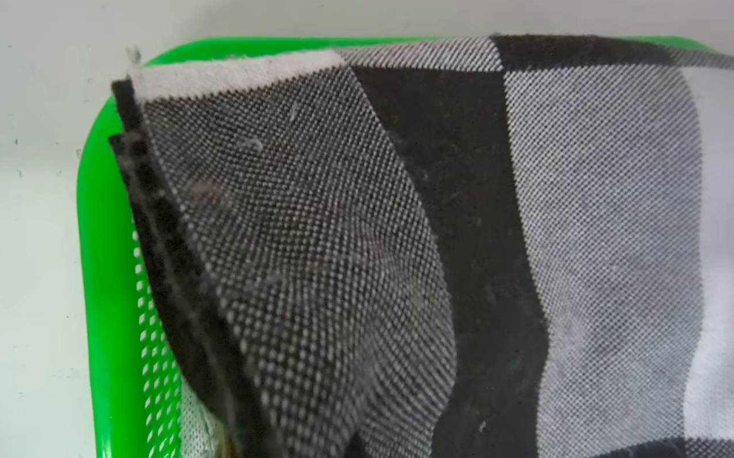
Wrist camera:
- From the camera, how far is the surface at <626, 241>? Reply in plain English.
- Approximately 0.187 m.
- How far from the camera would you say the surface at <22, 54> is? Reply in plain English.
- I'd say 0.209 m.
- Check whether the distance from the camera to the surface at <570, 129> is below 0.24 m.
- Yes.
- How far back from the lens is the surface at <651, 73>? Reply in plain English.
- About 0.185 m.
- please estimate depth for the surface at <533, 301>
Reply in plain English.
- Estimated at 0.173 m.
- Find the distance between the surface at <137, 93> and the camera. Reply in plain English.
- 0.103 m from the camera.
